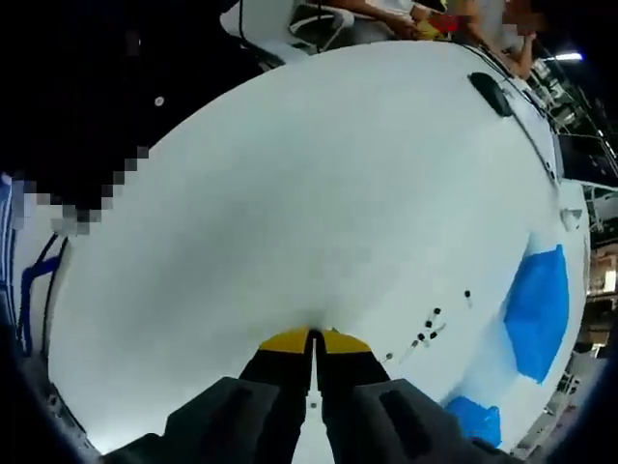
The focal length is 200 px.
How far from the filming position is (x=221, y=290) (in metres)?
0.122

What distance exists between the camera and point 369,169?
143 mm

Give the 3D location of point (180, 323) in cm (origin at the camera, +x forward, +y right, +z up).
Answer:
(11.5, -9.7, -6.5)

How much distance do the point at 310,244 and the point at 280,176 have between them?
0.170 feet

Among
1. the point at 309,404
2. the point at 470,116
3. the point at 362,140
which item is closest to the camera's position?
the point at 309,404

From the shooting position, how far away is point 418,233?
0.138 metres

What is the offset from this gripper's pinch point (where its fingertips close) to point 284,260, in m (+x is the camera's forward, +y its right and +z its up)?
(0.001, -0.029, 0.038)

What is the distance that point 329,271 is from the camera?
12.9cm

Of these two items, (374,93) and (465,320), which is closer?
(465,320)

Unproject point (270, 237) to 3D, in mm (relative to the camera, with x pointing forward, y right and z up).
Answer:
(131, -27, -2)

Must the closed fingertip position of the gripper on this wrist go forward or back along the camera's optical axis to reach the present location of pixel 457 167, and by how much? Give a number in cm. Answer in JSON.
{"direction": "forward", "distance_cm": 2.4}

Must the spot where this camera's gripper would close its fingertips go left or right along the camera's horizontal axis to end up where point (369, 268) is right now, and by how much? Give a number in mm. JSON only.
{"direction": "right", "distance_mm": 26}

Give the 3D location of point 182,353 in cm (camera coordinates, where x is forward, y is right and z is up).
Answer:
(11.1, -9.8, -9.0)

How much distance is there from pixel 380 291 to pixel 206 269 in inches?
4.69

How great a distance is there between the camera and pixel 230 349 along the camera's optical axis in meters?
0.115

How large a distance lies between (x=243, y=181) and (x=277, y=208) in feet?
0.107

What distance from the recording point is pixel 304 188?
13.8 cm

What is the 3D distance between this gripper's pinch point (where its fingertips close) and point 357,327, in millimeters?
20

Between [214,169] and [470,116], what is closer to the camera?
[214,169]

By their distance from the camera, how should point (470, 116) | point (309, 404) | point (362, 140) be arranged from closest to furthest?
point (309, 404) < point (362, 140) < point (470, 116)

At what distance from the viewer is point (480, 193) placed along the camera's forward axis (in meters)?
0.150

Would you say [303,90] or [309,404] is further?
[303,90]

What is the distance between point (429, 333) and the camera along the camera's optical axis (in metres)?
0.125

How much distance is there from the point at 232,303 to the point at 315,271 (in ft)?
0.194

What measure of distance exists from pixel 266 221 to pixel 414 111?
177 mm

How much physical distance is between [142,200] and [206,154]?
0.072m

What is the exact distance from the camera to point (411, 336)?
0.124m
